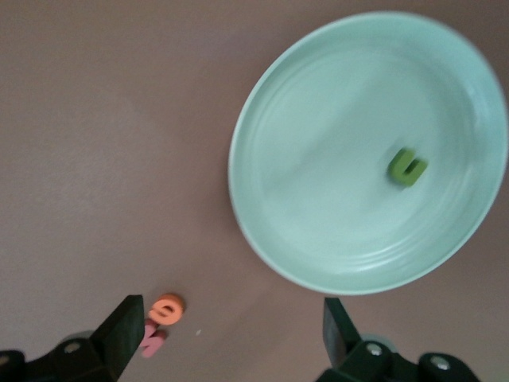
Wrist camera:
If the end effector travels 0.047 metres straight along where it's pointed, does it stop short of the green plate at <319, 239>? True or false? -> True
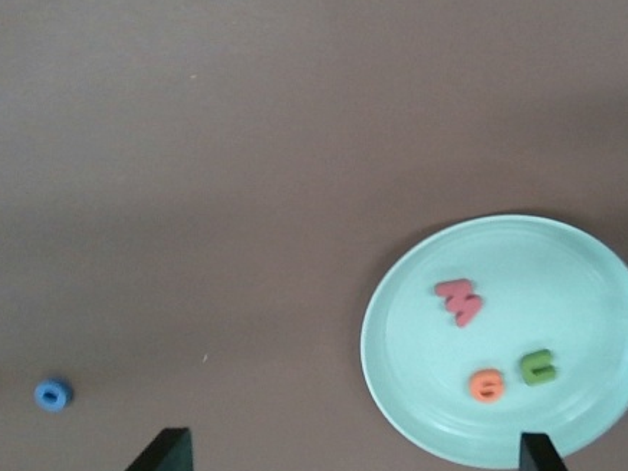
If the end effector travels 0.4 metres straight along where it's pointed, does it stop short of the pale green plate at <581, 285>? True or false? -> False
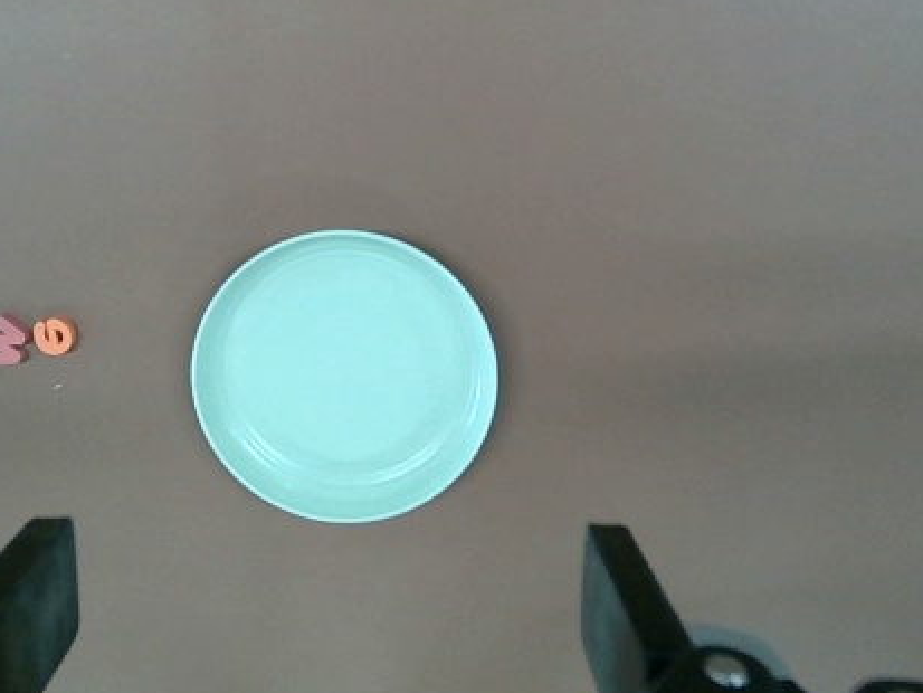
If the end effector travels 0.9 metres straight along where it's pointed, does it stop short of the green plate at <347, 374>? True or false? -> False
